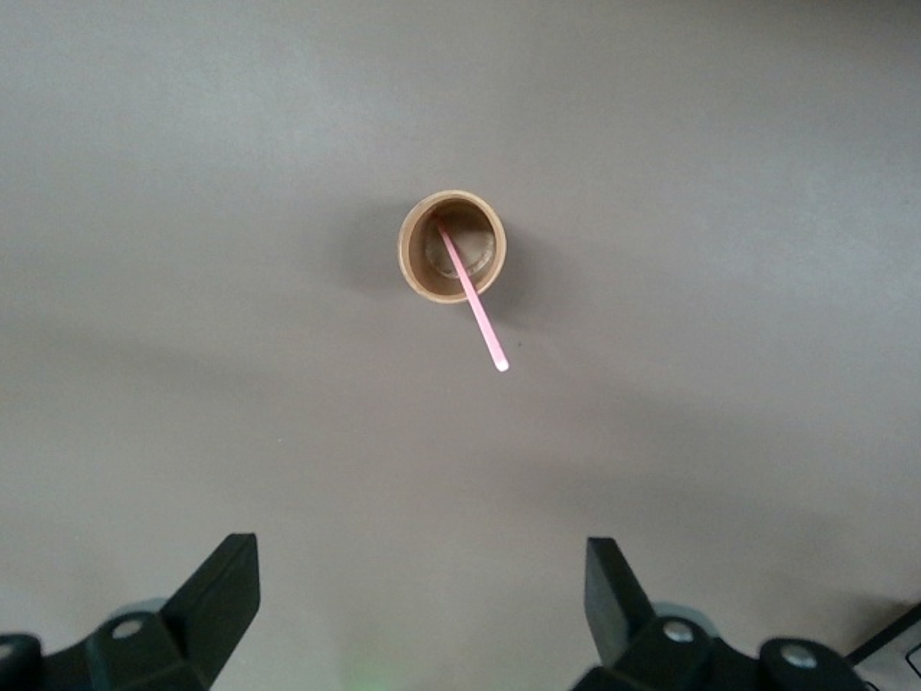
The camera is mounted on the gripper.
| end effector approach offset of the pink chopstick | 22.7 cm |
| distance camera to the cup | 51.7 cm |
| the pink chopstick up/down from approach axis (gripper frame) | up 2.8 cm |
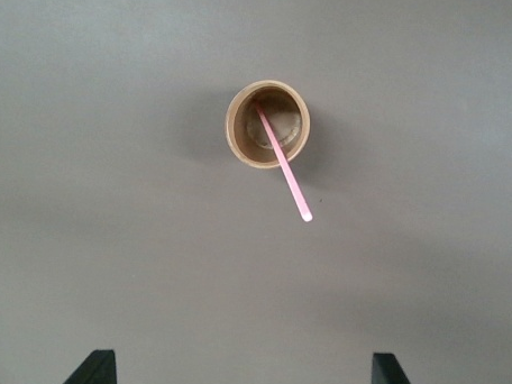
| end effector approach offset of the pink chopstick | 24.0 cm |
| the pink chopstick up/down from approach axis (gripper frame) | up 5.7 cm |
